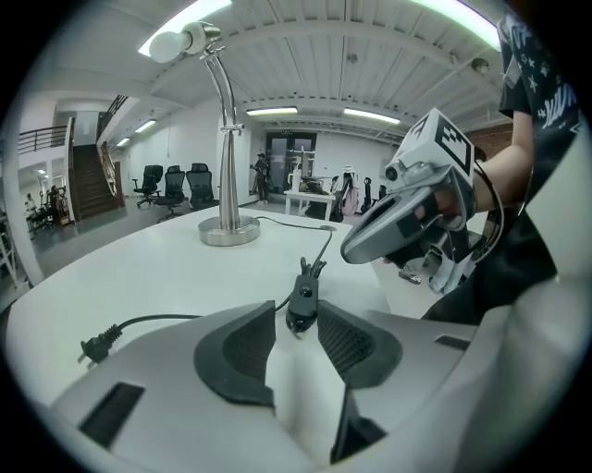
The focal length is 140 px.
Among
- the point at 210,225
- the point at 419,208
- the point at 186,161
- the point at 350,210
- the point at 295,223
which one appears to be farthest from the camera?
the point at 186,161

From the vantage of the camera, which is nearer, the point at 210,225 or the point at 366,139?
the point at 210,225

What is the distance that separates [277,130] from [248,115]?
1.449 m

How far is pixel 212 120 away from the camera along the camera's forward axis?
2260 millimetres

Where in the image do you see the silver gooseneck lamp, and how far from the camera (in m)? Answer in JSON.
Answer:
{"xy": [229, 231], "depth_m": 0.291}

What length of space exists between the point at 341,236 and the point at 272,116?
15.352ft

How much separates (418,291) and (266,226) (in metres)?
1.871

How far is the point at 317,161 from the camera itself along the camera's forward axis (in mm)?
4629

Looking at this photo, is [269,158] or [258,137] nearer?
[258,137]

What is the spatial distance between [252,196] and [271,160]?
1581 mm

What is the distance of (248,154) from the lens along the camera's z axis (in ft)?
12.301

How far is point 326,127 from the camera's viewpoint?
3.786 meters

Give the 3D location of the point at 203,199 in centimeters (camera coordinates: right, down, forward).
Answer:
(-178.7, -69.1, 229.8)

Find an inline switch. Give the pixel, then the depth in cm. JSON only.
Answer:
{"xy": [302, 300], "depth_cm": 12.6}

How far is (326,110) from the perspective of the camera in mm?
2938

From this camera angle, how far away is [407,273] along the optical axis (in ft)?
4.847

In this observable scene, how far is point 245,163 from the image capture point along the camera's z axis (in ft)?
12.293

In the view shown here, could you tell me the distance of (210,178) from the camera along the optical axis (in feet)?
7.619

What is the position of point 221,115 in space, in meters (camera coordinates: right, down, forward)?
(-1.668, -2.620, 2.266)
